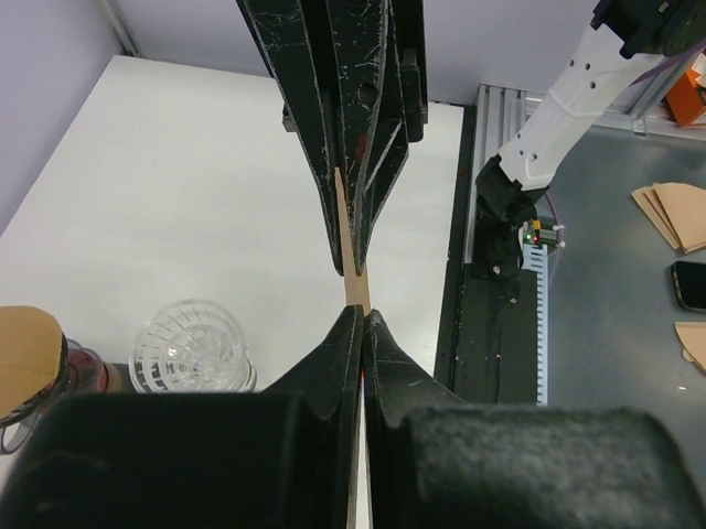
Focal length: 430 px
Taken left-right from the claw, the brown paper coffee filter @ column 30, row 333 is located 29.6 cm to the left.
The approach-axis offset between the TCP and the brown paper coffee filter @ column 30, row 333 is 11.5 cm.
